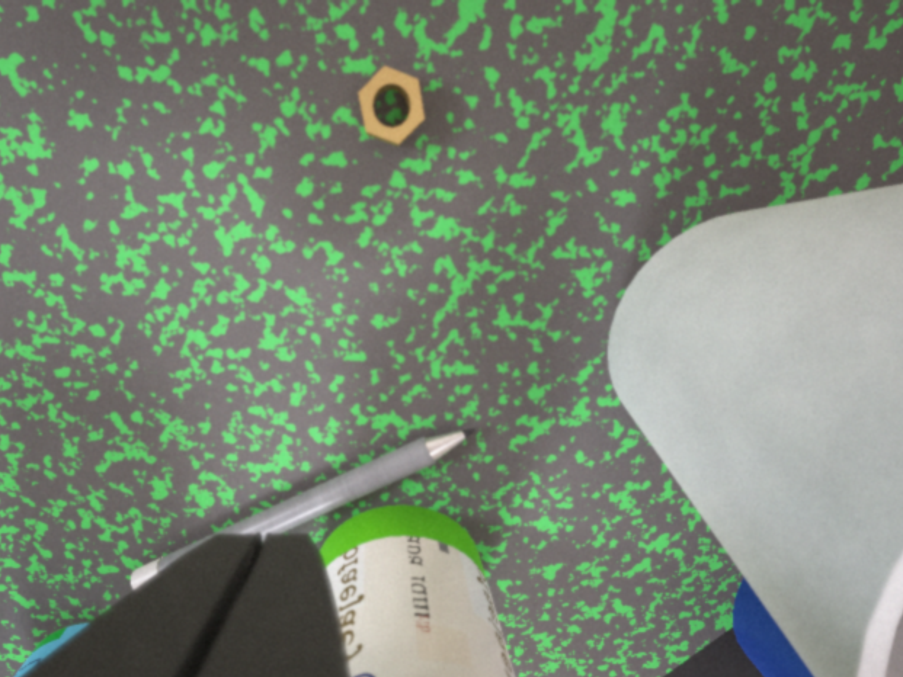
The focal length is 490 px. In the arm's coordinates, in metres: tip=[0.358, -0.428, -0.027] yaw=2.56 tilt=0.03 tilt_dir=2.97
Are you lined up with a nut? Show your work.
Nut: pixel (396, 84)
Spot straight below the gripper: (309, 405)
Offset right in the image ≈ 0.023 m
Offset up in the image ≈ 0.076 m
Image right, in the arm's axes = (cos(yaw), sin(yaw)) = (cos(2.56), sin(2.56)) = (-0.836, 0.549)
Image up, in the arm's axes = (-sin(yaw), cos(yaw)) = (-0.549, -0.836)
Move = offset right × image right + offset up × image up = 0.023 × (-0.836, 0.549) + 0.076 × (-0.549, -0.836) = (-0.061, -0.051) m
Target = tip + move = (0.358, -0.428) + (-0.061, -0.051) = (0.297, -0.479) m
Distance to move = √((-0.061)² + (-0.051)²) = 0.080 m
Lined up (within 0.02 m)? 0.080 ≥ 0.02, so no
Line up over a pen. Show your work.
Pen: pixel (327, 494)
Spot straight below the gripper: (309, 405)
Offset right in the image ≈ 0.004 m
Offset up in the image ≈ -0.025 m
Image right, in the arm's axes = (cos(yaw), sin(yaw)) = (cos(2.56), sin(2.56)) = (-0.836, 0.549)
Image up, in the arm's axes = (-sin(yaw), cos(yaw)) = (-0.549, -0.836)
Move = offset right × image right + offset up × image up = 0.004 × (-0.836, 0.549) + (-0.025) × (-0.549, -0.836) = (0.010, 0.023) m
Target = tip + move = (0.358, -0.428) + (0.010, 0.023) = (0.368, -0.405) m
Distance to move = √(0.010² + 0.023²) = 0.025 m
Lined up before moving (within 0.02 m)? 0.025 ≥ 0.02, so no
